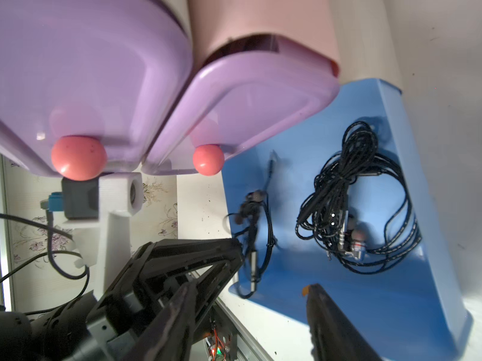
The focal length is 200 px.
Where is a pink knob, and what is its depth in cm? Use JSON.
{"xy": [79, 153], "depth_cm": 10.1}
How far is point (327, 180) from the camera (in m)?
0.17
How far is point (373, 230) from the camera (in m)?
0.16
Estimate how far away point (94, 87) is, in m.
0.07
